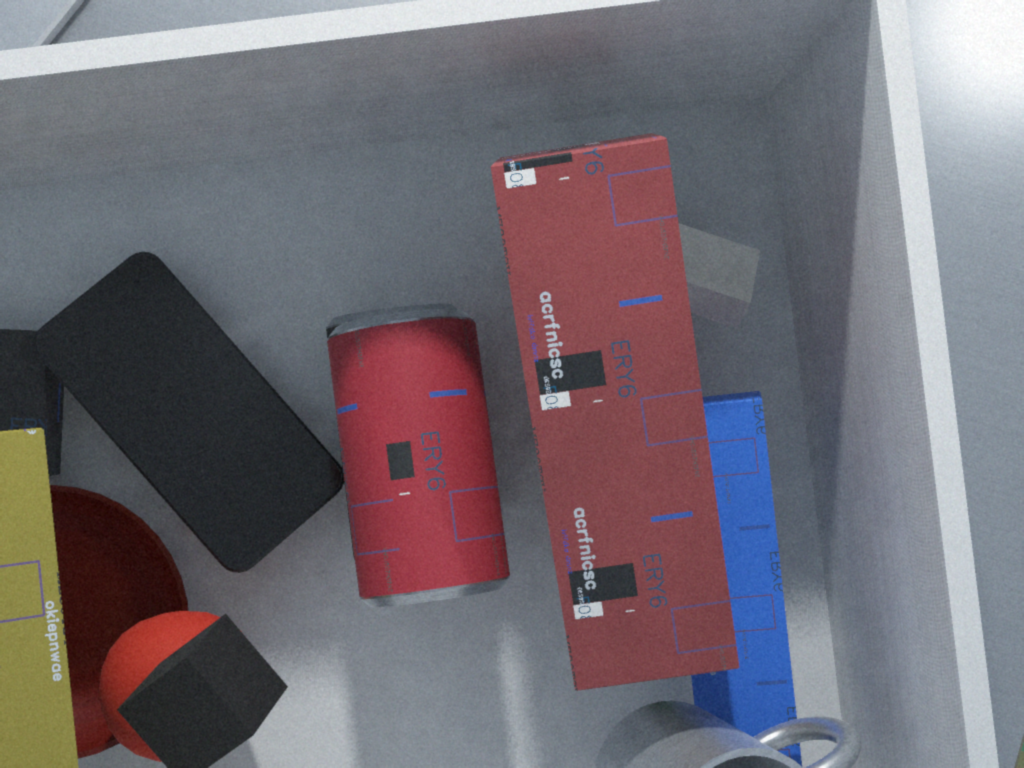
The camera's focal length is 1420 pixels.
(1) From this vantage point, how far off is the can located at (417, 457) (cm)? Tell me briefly.
Solution: Close to 59.2 centimetres.
(2) What's nearer the camera in this picture, the box located at (617, 409) or the spot at pixel (787, 410)? Tell me briefly.
Solution: The box located at (617, 409).
(3) What depth does the camera see the block located at (204, 698) at (cm)? Tell me briefly.
Solution: Depth: 58.1 centimetres.
(4) Say whether the phone located at (189, 411) is located less than 150 centimetres from the camera that shot this. True or false?
Solution: True.
(5) how far is it the phone located at (189, 411) to the box located at (617, 409)
Give it in cm. Tell me briefly.
Solution: Just about 24.7 centimetres.
(6) From this vantage point, how far off is the spot at pixel (526, 311) (cm)? Tell me briefly.
Solution: About 54.4 centimetres from the camera.
